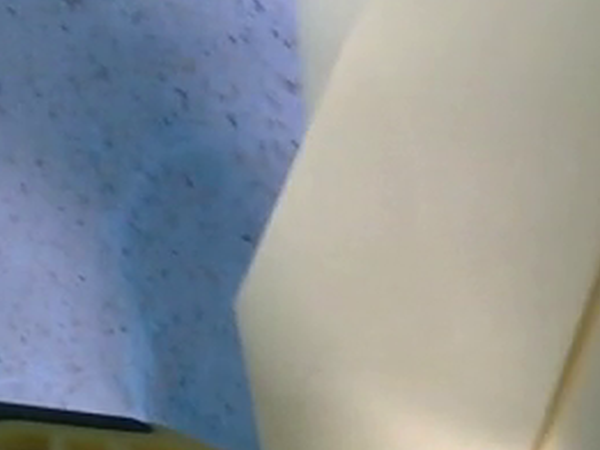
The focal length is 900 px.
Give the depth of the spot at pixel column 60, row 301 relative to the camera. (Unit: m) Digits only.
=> 0.256
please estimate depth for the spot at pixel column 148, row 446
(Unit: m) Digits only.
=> 0.169
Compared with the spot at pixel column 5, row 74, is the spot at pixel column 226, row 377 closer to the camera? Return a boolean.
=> True
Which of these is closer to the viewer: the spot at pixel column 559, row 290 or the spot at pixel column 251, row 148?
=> spot at pixel column 559, row 290
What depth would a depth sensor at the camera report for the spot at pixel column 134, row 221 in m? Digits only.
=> 0.205
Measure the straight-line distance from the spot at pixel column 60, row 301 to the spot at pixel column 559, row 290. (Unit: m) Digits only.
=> 0.182
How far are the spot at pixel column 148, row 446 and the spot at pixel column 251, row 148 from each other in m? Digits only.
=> 0.058
